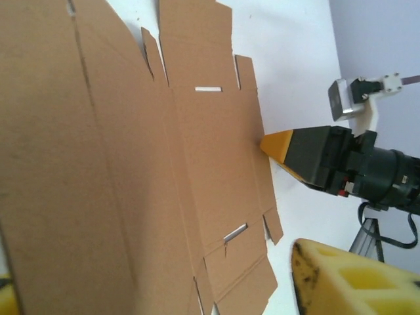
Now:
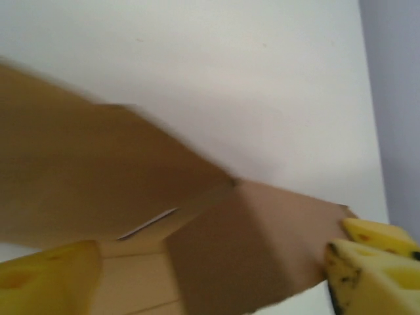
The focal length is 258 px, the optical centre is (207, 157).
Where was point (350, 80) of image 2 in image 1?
[322, 48]
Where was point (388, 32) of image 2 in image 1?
out of view
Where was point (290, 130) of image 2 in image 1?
[279, 103]
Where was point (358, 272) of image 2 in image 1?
on the gripper
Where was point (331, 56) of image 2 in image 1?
[305, 26]
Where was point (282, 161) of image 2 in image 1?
hidden
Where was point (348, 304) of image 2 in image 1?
on the gripper
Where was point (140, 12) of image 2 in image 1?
out of view
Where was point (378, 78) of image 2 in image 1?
[343, 44]
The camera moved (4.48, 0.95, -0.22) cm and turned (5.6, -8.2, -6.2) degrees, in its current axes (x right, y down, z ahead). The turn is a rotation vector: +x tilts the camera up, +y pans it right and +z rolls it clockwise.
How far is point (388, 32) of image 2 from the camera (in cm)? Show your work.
Same point in image 1: out of view, so can't triangulate
Estimated depth: about 56.3 cm
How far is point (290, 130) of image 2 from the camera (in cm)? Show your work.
Same point in image 1: (279, 103)
Lens distortion: small
Corrected for the turn = (279, 103) rotated by (-5.6, 8.2, 6.2) degrees = (324, 137)
Disparity in x = 324 - 290 = 34 px
Pixels from centre = 324 - 207 = 117 px
Depth = (focal length * move right - pixels from centre * move ahead) / disparity = (258 * 4.48 - 117 * (-0.22)) / 34 = (1155.84 - (-25.74)) / 34 = 1181.58 / 34 = 34.8 cm
